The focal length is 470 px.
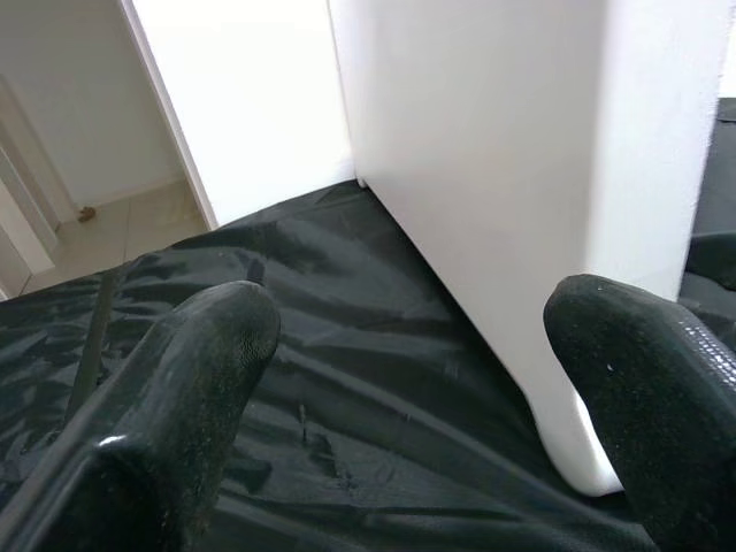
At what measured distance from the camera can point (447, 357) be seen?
0.890ft

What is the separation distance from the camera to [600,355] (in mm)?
81

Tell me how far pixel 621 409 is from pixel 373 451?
16.7 cm

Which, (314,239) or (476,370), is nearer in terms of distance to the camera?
(476,370)

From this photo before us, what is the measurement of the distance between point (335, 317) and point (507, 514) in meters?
0.173

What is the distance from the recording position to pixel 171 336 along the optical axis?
0.228 ft

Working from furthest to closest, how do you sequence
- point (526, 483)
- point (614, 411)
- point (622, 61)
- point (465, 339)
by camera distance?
point (465, 339)
point (526, 483)
point (622, 61)
point (614, 411)

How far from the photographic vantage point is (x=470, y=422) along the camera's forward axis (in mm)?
230

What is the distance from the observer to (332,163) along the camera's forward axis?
61.3 centimetres

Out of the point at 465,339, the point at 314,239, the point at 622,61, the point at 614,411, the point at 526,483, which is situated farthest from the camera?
the point at 314,239

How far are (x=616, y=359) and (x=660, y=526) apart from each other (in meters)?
0.024

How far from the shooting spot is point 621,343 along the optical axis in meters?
0.076

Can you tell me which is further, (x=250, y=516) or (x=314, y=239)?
(x=314, y=239)

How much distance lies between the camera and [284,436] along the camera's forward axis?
0.788ft

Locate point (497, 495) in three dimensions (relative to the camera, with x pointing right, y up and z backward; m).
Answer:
(0.054, -0.095, -0.200)

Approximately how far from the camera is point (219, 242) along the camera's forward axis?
0.514 metres

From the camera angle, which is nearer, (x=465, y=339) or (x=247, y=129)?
(x=465, y=339)

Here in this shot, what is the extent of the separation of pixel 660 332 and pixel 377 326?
0.802 ft

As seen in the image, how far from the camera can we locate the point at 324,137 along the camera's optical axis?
598 millimetres

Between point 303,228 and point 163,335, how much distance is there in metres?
0.441

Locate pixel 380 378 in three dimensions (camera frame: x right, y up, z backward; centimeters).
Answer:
(0.4, -5.8, -26.3)

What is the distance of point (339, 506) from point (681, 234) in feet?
0.565

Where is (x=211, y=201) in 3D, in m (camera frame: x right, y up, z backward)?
(-0.197, 0.089, -0.567)
